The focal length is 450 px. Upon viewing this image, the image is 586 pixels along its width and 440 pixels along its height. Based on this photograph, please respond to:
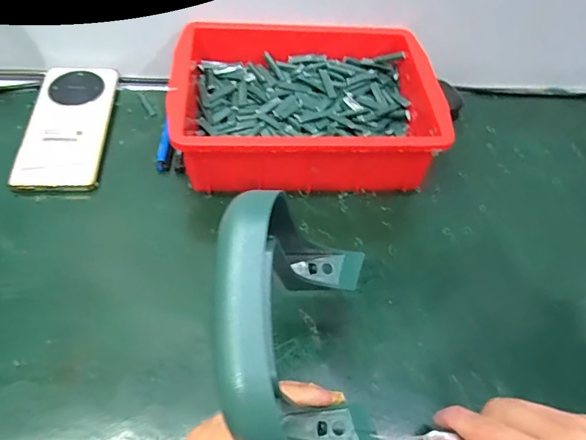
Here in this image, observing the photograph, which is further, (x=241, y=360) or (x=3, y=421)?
(x=3, y=421)

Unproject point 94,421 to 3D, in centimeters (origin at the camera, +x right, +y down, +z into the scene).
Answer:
(-13.3, 13.5, 30.3)

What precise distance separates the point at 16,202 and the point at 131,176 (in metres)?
0.10

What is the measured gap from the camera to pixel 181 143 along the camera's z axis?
0.37 m

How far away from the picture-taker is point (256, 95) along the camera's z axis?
18.88 inches

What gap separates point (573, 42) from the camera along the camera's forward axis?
0.64 m

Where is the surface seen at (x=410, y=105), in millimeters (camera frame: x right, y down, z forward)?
(119, -116, 458)

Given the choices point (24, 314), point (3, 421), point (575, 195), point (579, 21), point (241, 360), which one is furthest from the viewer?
point (579, 21)

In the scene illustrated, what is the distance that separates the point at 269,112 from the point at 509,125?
0.886 feet

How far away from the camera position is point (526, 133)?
0.50 meters

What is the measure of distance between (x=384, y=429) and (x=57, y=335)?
24.5cm

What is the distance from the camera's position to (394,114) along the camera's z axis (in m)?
0.47

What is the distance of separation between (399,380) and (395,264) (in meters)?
0.10

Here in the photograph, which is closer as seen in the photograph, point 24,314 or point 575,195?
point 24,314

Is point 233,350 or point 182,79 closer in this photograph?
point 233,350

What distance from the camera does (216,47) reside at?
0.49 metres

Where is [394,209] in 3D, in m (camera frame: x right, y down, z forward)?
(0.096, -0.010, 0.431)

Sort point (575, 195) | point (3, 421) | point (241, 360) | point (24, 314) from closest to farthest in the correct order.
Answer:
point (241, 360) → point (3, 421) → point (24, 314) → point (575, 195)

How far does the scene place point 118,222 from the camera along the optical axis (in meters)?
0.40

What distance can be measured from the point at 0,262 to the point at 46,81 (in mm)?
216

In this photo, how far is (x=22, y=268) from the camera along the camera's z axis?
0.36 m

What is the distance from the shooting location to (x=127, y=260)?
378mm

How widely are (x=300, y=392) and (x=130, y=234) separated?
0.722 ft
